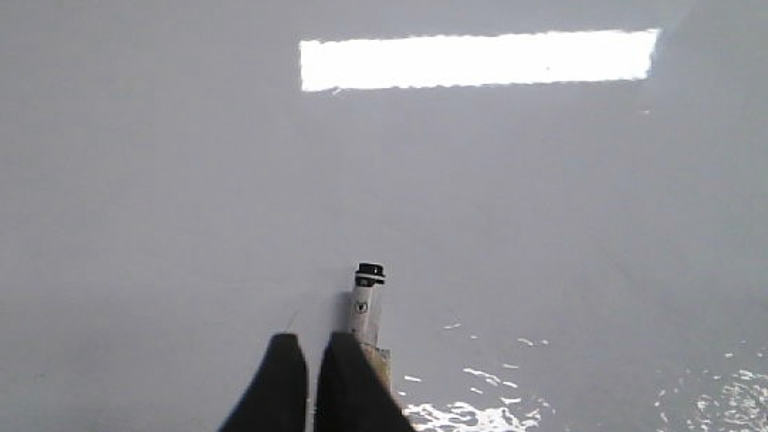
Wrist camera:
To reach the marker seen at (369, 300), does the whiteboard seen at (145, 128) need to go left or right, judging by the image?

right

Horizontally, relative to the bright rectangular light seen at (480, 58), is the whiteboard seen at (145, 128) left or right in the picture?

left

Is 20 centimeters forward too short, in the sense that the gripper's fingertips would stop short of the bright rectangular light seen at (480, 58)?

yes

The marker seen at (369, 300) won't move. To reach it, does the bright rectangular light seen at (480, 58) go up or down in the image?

down

